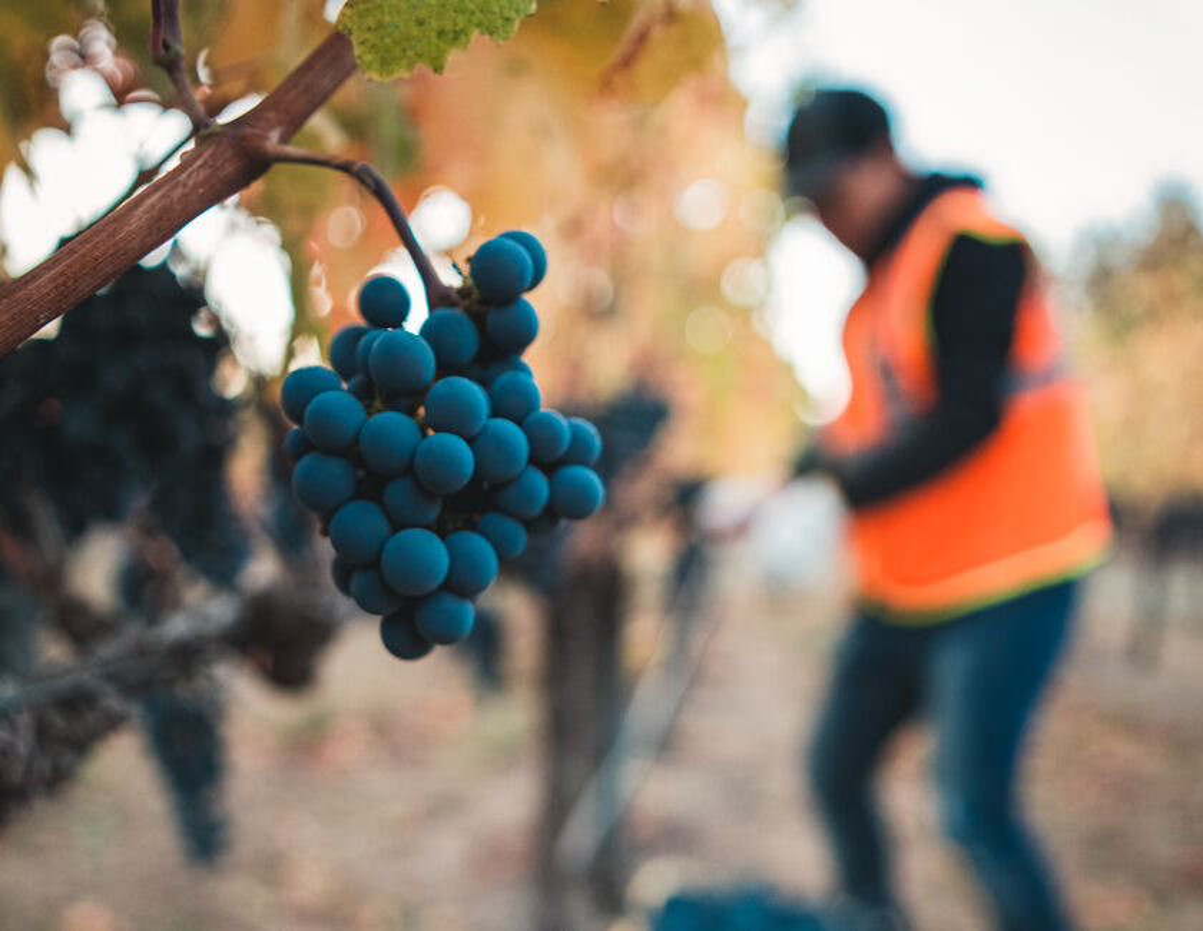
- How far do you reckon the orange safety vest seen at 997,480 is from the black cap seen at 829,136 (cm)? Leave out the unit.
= 64.7
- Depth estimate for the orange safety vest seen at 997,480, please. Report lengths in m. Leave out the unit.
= 1.729
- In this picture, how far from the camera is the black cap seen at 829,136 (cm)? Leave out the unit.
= 182.8
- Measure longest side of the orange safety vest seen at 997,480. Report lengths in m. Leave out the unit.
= 0.656
